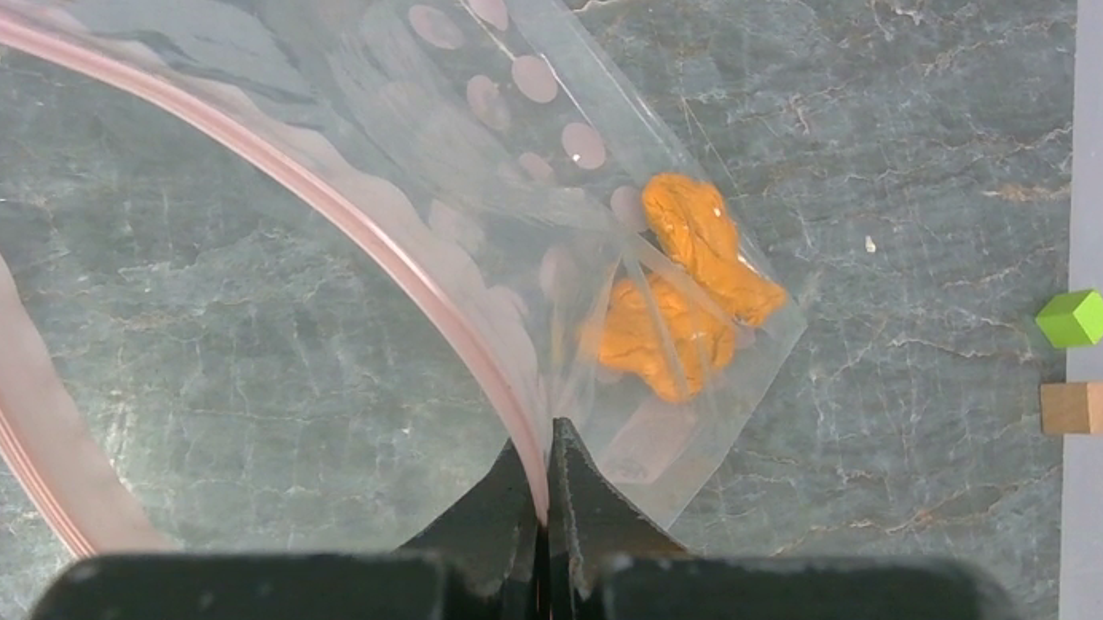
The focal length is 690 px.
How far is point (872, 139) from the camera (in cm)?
39.9
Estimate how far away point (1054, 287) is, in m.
0.426
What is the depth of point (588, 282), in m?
0.338
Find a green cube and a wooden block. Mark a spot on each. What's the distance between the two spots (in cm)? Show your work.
Green cube: pixel (1075, 316), depth ≈ 39.7 cm
Wooden block: pixel (1084, 407), depth ≈ 38.9 cm
Difference across the image ≈ 5.2 cm
Depth difference = 39.7 - 38.9 = 0.8 cm
Total distance = √(difference across the image² + depth difference²) = √(5.2² + 0.8²) = 5.3 cm
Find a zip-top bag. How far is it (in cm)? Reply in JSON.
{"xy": [518, 128], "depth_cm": 33.7}
